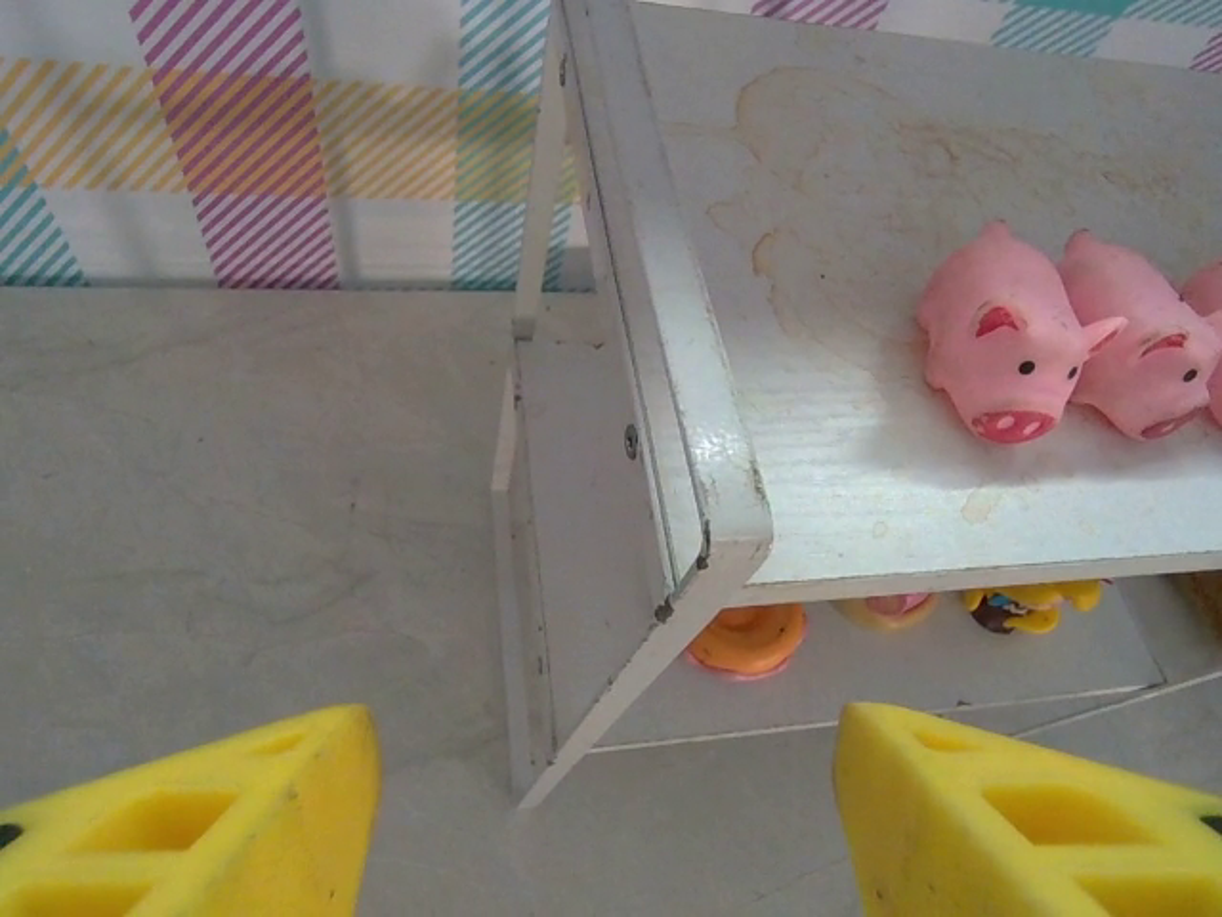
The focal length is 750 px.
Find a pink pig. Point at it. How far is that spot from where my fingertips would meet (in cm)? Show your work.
Where the fingertips would meet: pixel (606, 745), depth ≈ 9.3 cm
Pink pig: pixel (1012, 348), depth ≈ 15.3 cm
Forward = object depth - fingertip depth = 15.3 - 9.3 = 6.0 cm
Right of the fingertips ≈ 8.4 cm
Down from the fingertips ≈ -5.8 cm
Straight-line distance = √(forward² + right² + down²) = √(6.0² + 8.4² + (-5.8)²) = 11.8 cm
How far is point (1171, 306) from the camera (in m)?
0.165
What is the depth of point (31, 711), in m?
0.395
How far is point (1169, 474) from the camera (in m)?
0.174
